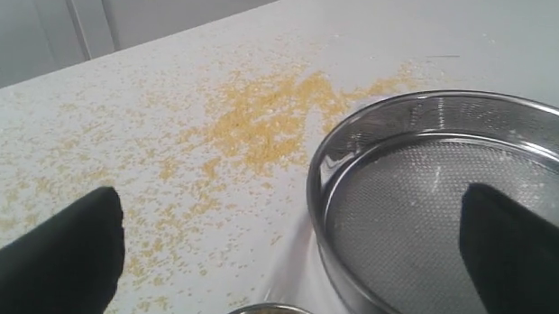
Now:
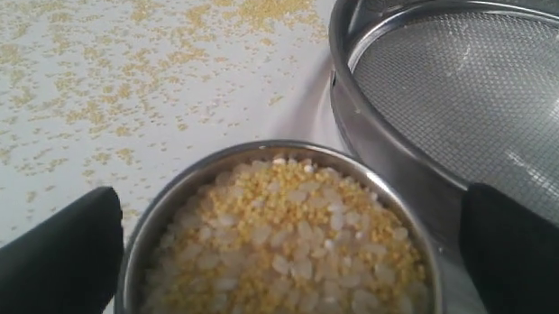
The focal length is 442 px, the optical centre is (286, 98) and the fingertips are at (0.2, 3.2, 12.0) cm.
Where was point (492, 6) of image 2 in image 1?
[446, 136]
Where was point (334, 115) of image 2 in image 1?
[319, 254]
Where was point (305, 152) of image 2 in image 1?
[280, 311]
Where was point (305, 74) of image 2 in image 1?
[298, 213]
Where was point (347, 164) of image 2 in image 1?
out of view
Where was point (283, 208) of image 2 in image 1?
out of view
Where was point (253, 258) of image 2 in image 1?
out of view
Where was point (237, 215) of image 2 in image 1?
out of view
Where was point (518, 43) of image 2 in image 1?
[469, 168]
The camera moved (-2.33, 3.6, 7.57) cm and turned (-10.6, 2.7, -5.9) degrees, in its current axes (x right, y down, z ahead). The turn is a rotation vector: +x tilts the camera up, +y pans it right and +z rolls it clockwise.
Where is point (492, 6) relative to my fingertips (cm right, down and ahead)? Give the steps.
Same point in image 1: (446, 136)
Lens distortion: small
With the camera's turn undone = (446, 136) rotated by (10.6, -2.7, 5.9) degrees = (422, 69)
Disparity in x = 422 - 492 = -70 px
Pixels from centre = 422 - 286 = 136 px
Depth = (focal length * move right - pixels from centre * move ahead) / disparity = (442 * (-2.33) - 136 * 7.57) / (-70) = (-1029.86 - 1029.52) / (-70) = -2059.38 / (-70) = 29.4 cm
Right of the camera: about 13.6 cm
Down from the camera: about -6.0 cm
Offset = (right, down, depth) - fingertips = (13.6, -6.0, 29.4) - (0.2, 3.2, 12.0) = (13.4, -9.2, 17.4) cm
Between the fingers? no
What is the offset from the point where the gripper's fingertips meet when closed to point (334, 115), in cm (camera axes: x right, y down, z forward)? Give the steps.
Same point in image 1: (319, 254)
Lens distortion: small
With the camera's turn undone = (319, 254) rotated by (10.6, -2.7, 5.9) degrees = (286, 168)
Disparity in y = 168 - 115 = 53 px
Pixels from centre = 168 - 98 = 70 px
Depth = (focal length * move down - pixels from centre * move ahead) / disparity = (442 * 3.6 - 70 * 7.57) / 53 = (1591.2 - 529.9) / 53 = 1061.3 / 53 = 20.0 cm
Right of the camera = (x - centre x) * depth / focal length = (334 - 286) * 20.0 / 442 = 2.2 cm
Down from the camera = (y - centre y) * depth / focal length = (115 - 98) * 20.0 / 442 = 0.8 cm
Offset = (right, down, depth) - fingertips = (2.2, 0.8, 20.0) - (0.2, 3.2, 12.0) = (2.0, -2.4, 8.0) cm
Between the fingers? no
